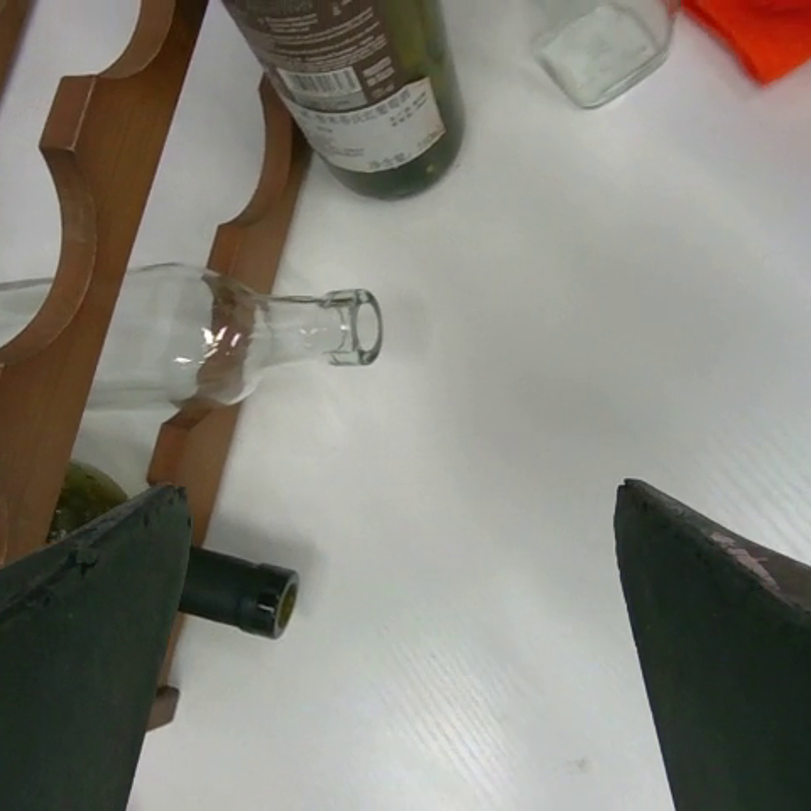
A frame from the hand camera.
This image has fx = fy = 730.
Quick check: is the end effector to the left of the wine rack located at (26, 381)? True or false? false
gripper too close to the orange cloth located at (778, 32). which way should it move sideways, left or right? left
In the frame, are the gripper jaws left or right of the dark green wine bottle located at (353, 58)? right
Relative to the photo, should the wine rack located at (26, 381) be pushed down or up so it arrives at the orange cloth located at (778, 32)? up
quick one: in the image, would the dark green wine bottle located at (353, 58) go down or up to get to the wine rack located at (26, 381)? down
